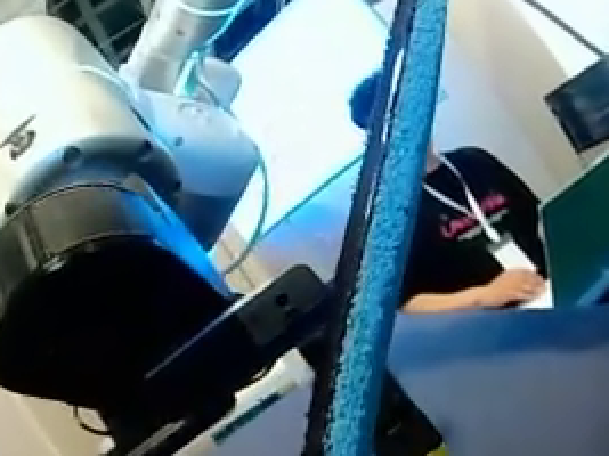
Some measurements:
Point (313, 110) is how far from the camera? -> 73.4 in
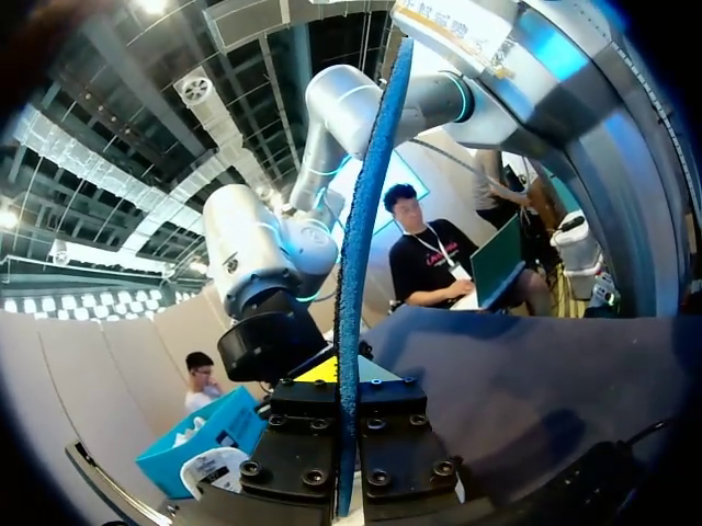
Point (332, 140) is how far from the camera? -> 15.5 in
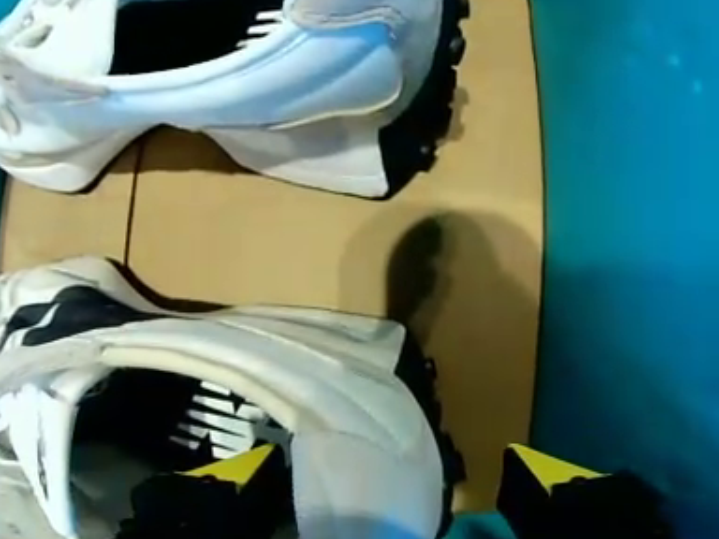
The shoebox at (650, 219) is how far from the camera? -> 3.4 in
